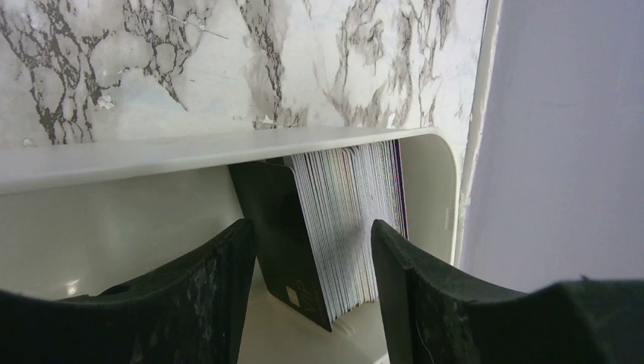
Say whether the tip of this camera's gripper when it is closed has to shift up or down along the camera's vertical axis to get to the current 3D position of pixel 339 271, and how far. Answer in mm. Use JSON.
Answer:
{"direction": "down", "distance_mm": 21}

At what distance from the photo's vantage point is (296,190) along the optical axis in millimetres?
129

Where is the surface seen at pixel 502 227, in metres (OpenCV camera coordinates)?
(0.192, 0.046, 0.353)

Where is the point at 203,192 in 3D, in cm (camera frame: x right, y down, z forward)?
(-5.9, 0.4, 16.0)

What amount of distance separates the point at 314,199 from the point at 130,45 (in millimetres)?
98

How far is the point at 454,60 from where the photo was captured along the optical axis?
11.75 inches

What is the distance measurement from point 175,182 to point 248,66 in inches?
2.70

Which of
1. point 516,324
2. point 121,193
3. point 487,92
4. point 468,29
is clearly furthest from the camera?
point 487,92

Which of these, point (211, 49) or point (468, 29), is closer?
point (211, 49)

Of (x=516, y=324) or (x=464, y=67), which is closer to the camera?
(x=516, y=324)

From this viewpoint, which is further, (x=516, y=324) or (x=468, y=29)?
(x=468, y=29)

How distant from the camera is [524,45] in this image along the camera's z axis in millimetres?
332

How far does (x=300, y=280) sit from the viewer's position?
155mm

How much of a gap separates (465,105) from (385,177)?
0.699 ft

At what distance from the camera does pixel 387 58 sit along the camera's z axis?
0.778 feet

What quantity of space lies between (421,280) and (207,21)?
14.4cm

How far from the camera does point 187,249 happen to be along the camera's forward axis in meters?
0.160

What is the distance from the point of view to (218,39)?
156 mm

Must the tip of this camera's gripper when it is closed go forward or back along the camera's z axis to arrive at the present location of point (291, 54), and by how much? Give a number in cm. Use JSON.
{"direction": "forward", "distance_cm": 3.4}

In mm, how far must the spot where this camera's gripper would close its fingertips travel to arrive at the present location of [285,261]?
24

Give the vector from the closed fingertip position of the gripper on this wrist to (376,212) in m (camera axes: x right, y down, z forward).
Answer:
(0.031, -0.005, 0.010)

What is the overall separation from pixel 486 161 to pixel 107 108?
14.02 inches

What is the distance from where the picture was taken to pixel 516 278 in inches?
13.42

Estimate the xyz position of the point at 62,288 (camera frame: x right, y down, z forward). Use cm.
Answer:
(-10.4, 4.2, 13.0)

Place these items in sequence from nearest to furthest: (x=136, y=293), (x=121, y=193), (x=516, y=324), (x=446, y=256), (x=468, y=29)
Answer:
(x=516, y=324), (x=136, y=293), (x=121, y=193), (x=446, y=256), (x=468, y=29)

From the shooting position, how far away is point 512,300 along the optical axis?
0.041m

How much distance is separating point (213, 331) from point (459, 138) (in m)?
0.303
